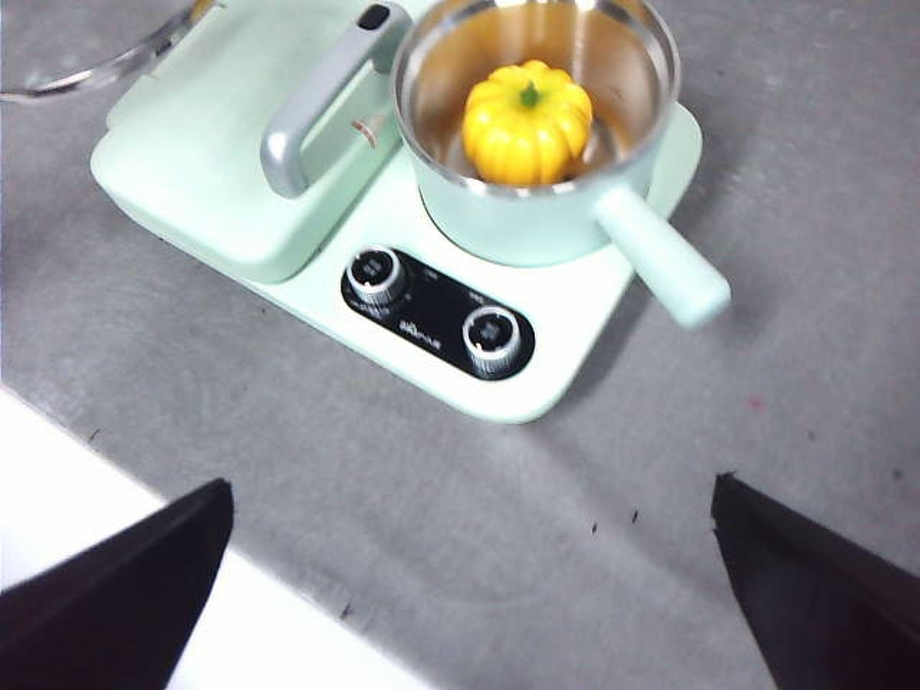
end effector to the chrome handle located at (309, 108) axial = 30.3 cm
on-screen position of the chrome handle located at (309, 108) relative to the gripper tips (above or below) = Above
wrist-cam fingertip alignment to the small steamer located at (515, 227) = Right: 2.4 cm / up: 0.0 cm
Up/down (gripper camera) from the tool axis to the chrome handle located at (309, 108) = Up
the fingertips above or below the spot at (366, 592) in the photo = Above
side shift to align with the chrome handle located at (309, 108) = Left: 9.6 cm
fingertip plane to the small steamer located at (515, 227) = 26.1 cm
